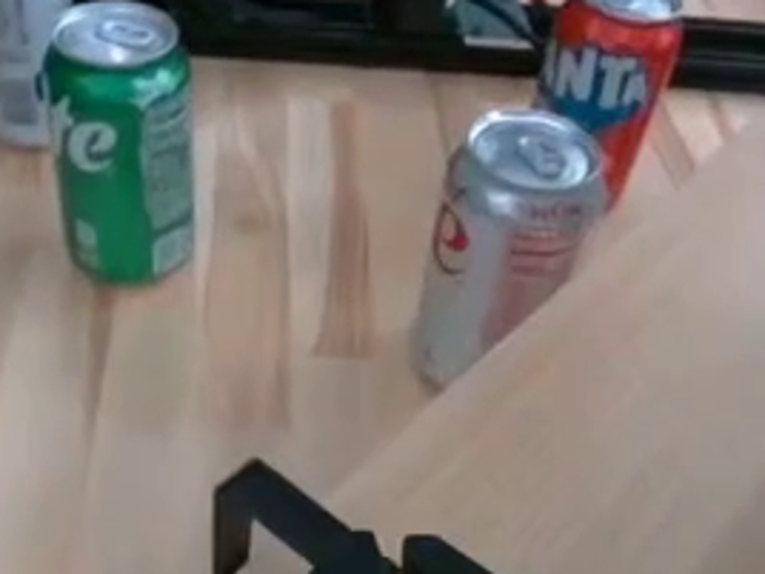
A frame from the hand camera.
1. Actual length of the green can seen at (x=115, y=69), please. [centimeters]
12.7 centimetres
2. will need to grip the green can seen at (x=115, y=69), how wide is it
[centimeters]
5.9 centimetres
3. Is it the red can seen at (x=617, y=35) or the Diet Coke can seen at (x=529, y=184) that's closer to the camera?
the Diet Coke can
